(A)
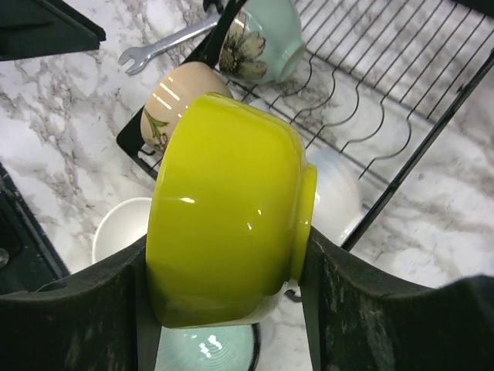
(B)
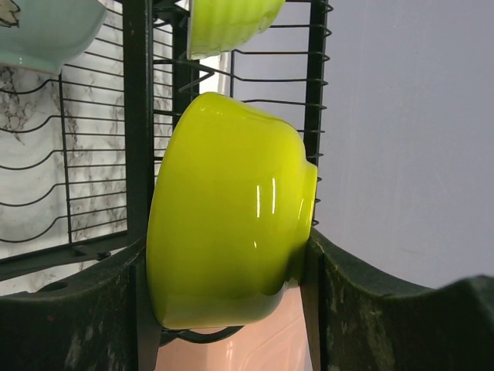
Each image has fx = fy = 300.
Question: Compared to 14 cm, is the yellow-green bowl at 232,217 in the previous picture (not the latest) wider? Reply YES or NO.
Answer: NO.

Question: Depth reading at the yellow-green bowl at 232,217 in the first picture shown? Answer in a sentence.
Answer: The distance between the lens and the yellow-green bowl at 232,217 in the first picture shown is 9.8 cm.

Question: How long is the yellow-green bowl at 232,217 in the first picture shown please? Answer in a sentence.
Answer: Physically, the yellow-green bowl at 232,217 in the first picture shown is about 8.6 cm in length.

